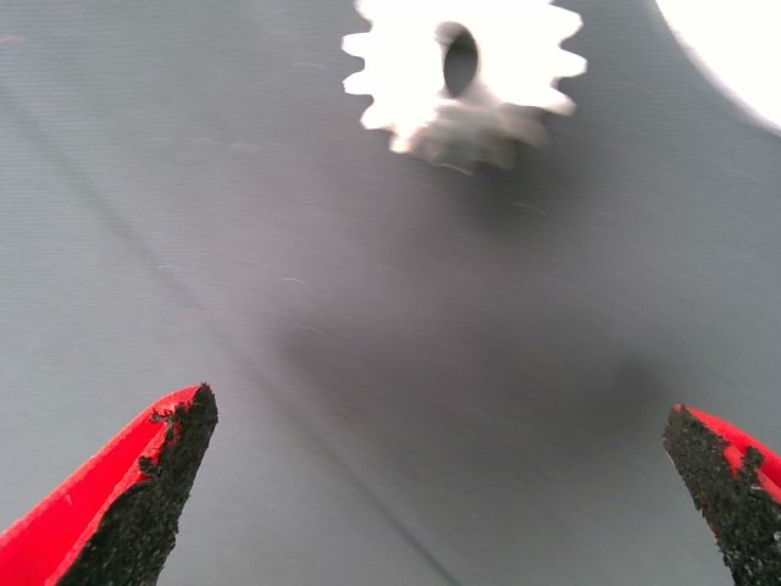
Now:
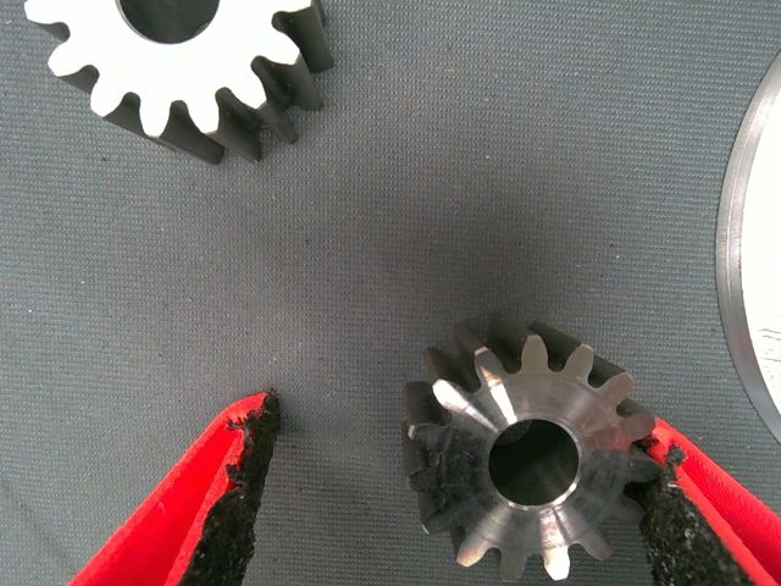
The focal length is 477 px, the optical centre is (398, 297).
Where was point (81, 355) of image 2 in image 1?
[109, 62]
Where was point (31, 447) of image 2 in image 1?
[89, 148]
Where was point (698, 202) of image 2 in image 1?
out of view
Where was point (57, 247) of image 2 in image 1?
out of view
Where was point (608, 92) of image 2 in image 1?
out of view
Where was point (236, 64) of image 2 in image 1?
out of view
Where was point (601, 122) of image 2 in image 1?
out of view
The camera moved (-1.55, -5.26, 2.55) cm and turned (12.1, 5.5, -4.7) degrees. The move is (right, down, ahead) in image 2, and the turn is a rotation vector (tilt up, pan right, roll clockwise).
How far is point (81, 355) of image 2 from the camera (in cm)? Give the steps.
In image 1: (109, 62)
Lens distortion: small
With the camera's turn undone = (109, 62) rotated by (-12.1, -5.5, 4.7) degrees = (87, 143)
Disparity in y = 143 − 355 = -212 px
Pixels from centre = 143 − 297 = -154 px
Depth = (focal length × move down − pixels from centre × move ahead) / disparity = (477 × (-5.26) − (-154) × 2.55) / (-212) = (-2509.02 − (-392.7)) / (-212) = -2116.32 / (-212) = 10.0 cm
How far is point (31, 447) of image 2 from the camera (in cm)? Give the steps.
In image 1: (89, 148)
Lens distortion: small
With the camera's turn undone = (89, 148) rotated by (-12.1, -5.5, 4.7) degrees = (47, 220)
Disparity in y = 220 − 447 = -227 px
Pixels from centre = 220 − 297 = -77 px
Depth = (focal length × move down − pixels from centre × move ahead) / disparity = (477 × (-5.26) − (-77) × 2.55) / (-227) = (-2509.02 − (-196.35)) / (-227) = -2312.67 / (-227) = 10.2 cm
